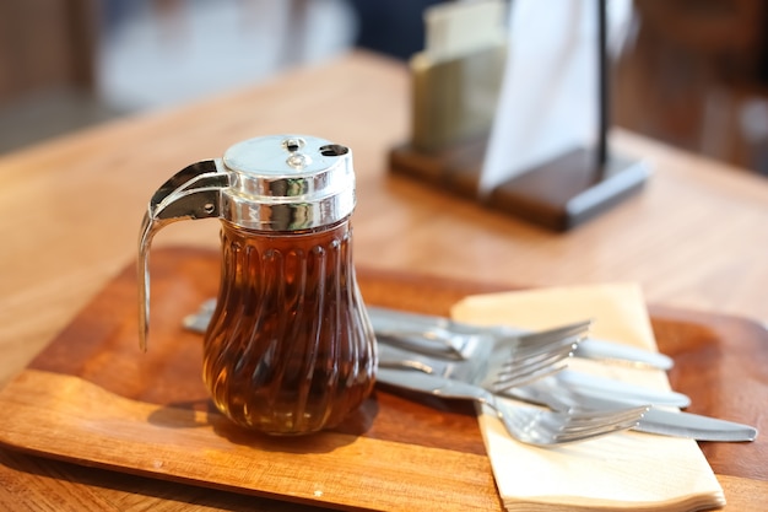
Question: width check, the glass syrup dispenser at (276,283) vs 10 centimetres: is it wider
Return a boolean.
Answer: false

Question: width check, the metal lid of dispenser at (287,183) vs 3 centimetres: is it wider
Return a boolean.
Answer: true

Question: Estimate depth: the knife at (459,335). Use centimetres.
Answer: about 67.8 centimetres

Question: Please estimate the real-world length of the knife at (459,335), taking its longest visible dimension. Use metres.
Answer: about 0.220 metres

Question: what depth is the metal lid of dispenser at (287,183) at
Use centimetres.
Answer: about 56.2 centimetres

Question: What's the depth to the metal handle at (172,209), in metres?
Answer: about 0.580 metres

